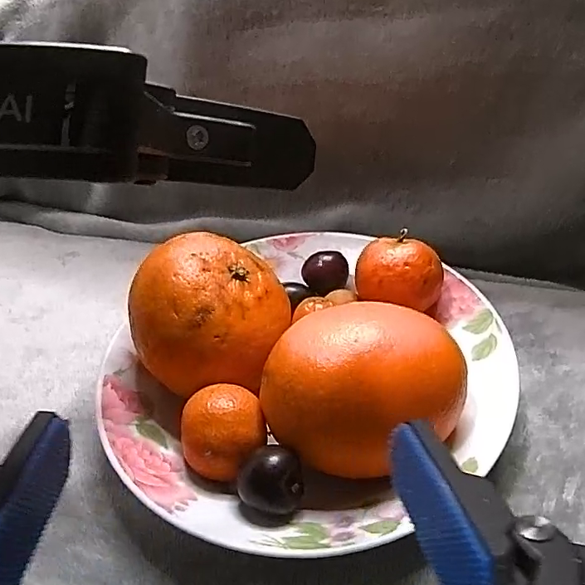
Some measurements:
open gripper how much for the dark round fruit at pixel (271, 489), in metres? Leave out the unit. 0.022
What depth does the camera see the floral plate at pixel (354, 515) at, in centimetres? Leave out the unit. 15.7
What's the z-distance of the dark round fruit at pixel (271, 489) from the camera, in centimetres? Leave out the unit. 15.8
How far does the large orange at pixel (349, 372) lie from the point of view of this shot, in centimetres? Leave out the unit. 15.8
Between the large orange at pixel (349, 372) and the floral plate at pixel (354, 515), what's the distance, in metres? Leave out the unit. 0.050
